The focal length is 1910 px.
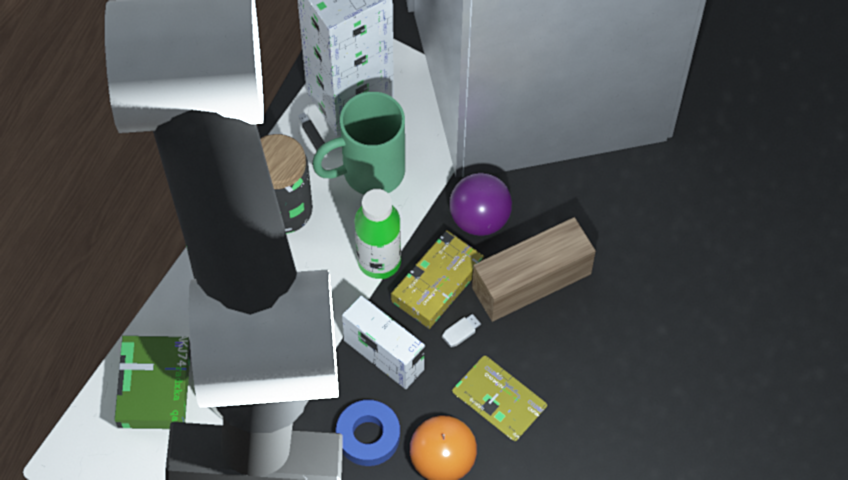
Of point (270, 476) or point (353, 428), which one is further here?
point (353, 428)

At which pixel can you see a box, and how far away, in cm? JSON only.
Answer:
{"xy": [383, 342], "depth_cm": 194.4}

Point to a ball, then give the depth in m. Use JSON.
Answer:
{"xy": [480, 204], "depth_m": 2.020}

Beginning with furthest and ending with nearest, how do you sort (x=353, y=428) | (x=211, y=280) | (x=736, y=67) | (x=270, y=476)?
(x=736, y=67)
(x=353, y=428)
(x=270, y=476)
(x=211, y=280)

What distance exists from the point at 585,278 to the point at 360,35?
0.356m

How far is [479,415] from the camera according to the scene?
78.01 inches

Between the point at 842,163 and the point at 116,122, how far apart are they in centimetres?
106.5

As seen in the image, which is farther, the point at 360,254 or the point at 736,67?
the point at 736,67

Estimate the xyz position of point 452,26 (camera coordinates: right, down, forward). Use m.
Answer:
(0.028, -0.212, 1.899)

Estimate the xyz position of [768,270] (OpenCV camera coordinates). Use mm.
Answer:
(371, 33, 2057)

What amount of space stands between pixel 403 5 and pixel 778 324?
0.566m

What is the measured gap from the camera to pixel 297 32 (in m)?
3.047

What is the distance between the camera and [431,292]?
6.619 ft

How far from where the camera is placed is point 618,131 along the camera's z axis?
2.083 meters

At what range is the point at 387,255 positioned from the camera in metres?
2.001

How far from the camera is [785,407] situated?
6.519 feet

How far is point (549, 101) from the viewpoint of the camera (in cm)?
199.1

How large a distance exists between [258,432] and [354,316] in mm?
570

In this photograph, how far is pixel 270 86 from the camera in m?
3.003
